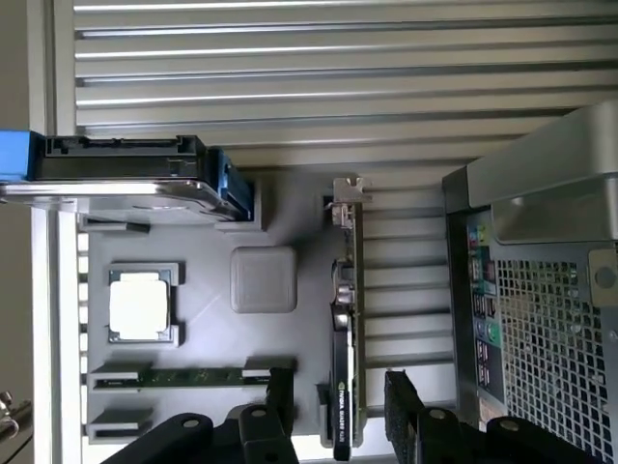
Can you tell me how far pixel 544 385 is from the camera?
0.212 m

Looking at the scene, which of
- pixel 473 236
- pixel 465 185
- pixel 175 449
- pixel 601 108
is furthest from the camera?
pixel 473 236

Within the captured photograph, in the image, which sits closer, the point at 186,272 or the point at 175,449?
the point at 175,449

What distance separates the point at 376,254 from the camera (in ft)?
1.026

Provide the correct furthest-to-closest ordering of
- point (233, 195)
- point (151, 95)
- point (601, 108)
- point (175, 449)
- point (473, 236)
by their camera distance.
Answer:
point (151, 95) → point (473, 236) → point (233, 195) → point (601, 108) → point (175, 449)

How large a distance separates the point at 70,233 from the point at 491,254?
32.2 cm

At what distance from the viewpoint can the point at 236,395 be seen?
0.294m

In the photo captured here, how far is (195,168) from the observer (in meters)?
0.156

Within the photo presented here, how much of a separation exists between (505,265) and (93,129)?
331mm

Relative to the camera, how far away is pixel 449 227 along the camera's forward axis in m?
0.299

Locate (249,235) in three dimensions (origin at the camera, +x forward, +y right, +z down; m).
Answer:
(0.302, -0.046, -0.001)

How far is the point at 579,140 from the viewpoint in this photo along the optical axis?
0.520ft

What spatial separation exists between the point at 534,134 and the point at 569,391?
13.1 cm

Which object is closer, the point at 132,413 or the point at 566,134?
the point at 566,134

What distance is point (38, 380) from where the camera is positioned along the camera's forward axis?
0.298 metres

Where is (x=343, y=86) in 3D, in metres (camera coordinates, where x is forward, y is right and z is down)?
(0.319, 0.030, -0.126)

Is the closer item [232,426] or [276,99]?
[232,426]

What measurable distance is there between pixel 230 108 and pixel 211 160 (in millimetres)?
162

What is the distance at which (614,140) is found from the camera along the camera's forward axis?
14.8 cm

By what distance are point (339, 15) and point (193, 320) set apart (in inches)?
11.04

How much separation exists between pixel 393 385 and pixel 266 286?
0.066m

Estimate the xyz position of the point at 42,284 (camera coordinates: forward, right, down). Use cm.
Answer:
(30.2, -21.3, 3.9)

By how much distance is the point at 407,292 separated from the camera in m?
0.312
